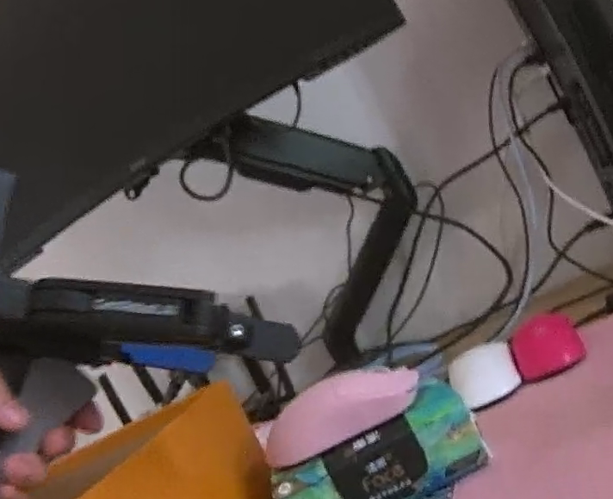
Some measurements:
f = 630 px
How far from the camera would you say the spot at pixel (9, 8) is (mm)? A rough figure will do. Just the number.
669
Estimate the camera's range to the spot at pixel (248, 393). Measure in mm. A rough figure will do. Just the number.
928
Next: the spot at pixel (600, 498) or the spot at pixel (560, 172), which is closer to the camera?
spot at pixel (600, 498)
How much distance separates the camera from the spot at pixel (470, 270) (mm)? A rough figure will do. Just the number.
821
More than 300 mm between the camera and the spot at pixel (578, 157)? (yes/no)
yes
